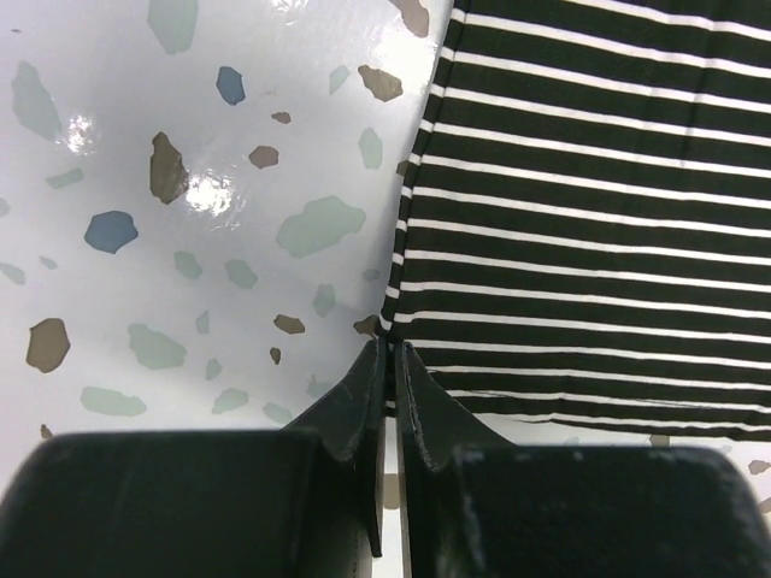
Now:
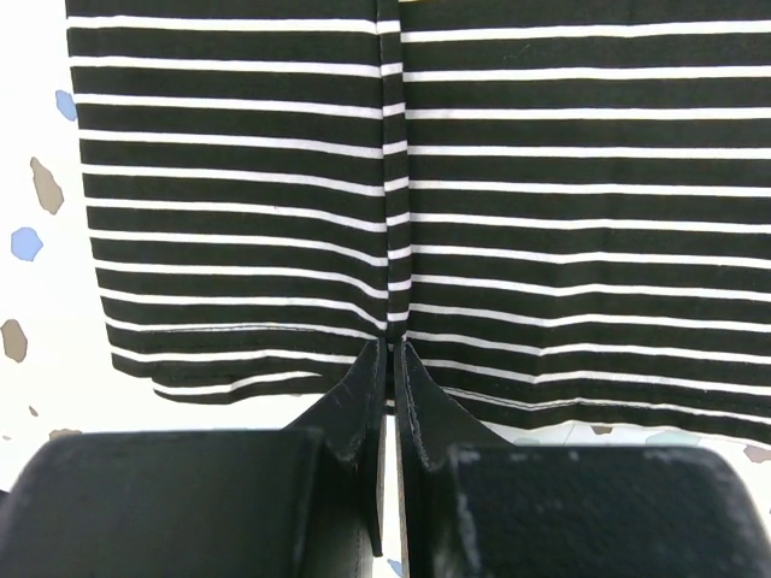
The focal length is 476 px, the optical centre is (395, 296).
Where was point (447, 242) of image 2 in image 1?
[586, 289]
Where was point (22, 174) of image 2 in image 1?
[137, 149]
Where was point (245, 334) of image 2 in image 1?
hidden
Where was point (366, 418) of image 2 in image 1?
on the gripper
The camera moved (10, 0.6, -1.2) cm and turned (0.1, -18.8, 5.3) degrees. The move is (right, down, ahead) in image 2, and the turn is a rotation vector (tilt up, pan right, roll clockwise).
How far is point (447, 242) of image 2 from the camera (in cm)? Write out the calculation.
In image 1: (586, 289)
Lens distortion: small
Without the rotation = (586, 289) rotated by (-0.1, 18.8, -5.3) degrees = (802, 258)
Shift in x = 802 - 447 = 355 px
Pixels from centre = 802 - 395 = 407 px
Depth = (focal length * move right - pixels from centre * move ahead) / shift = (476 * 10 - 407 * (-1.2)) / 355 = (4760 - (-488.4)) / 355 = 5248.4 / 355 = 14.8 cm
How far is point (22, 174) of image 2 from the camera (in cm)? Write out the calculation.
In image 1: (137, 149)
Lens distortion: small
Without the rotation = (137, 149) rotated by (-0.1, 18.8, -5.3) degrees = (303, 181)
Shift in x = 303 - 22 = 281 px
Pixels from centre = 303 - 395 = -92 px
Depth = (focal length * move right - pixels from centre * move ahead) / shift = (476 * 10 - (-92) * (-1.2)) / 281 = (4760 - 110.4) / 281 = 4649.6 / 281 = 16.5 cm
